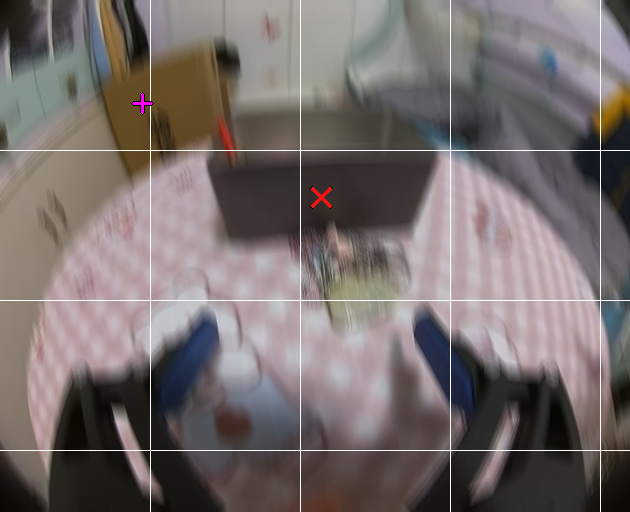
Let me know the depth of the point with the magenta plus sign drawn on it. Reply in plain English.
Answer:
It's about 24.6 in away.
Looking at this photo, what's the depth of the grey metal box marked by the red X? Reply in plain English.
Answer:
It's about 5.9 in away.
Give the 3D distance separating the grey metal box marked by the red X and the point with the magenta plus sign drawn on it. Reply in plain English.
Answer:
I get 37.7 in.
